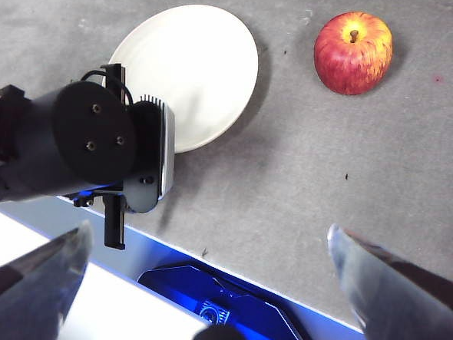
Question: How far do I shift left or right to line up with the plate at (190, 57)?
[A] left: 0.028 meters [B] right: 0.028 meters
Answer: [A]

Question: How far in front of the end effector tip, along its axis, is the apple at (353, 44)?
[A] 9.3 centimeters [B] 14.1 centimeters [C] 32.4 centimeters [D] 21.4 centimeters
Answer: [D]

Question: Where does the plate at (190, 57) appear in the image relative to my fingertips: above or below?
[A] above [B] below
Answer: [A]

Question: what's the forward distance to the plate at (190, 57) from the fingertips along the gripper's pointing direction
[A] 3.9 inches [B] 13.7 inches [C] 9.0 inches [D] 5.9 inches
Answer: [B]

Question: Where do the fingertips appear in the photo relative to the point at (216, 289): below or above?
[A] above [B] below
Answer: [A]

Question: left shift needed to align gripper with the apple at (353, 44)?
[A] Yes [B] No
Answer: [B]

